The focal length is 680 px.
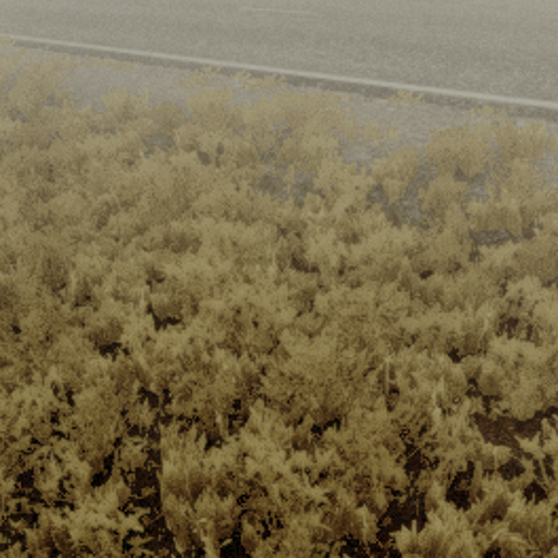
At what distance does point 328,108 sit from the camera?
10192mm

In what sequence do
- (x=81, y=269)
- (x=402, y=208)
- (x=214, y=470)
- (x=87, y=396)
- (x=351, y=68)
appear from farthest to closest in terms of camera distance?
(x=351, y=68) → (x=402, y=208) → (x=81, y=269) → (x=87, y=396) → (x=214, y=470)

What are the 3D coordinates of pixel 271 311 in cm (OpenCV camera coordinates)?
(-7, 28, 540)

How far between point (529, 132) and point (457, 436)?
199 inches

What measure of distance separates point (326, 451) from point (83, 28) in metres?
14.8

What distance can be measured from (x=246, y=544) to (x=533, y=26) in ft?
39.0

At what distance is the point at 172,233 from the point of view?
7.37 metres

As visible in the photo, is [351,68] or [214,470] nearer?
[214,470]

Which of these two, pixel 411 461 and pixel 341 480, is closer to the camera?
pixel 341 480

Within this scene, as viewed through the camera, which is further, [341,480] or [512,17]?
[512,17]

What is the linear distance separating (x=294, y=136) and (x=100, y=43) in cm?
754

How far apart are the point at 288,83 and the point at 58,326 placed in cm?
758

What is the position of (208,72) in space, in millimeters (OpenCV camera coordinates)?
(-1339, -3728, 12654)

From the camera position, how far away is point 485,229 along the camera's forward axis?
717 centimetres

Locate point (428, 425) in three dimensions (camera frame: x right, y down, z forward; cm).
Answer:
(105, 106, 482)

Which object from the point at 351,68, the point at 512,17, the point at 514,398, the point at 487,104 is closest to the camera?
the point at 514,398

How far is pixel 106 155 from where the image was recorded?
905 centimetres

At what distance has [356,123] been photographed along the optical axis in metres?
9.65

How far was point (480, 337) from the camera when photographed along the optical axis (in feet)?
18.2

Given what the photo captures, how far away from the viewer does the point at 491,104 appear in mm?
10064

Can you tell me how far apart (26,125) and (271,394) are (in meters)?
6.70

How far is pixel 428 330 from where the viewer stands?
5.32 m

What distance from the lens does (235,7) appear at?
55.0 ft
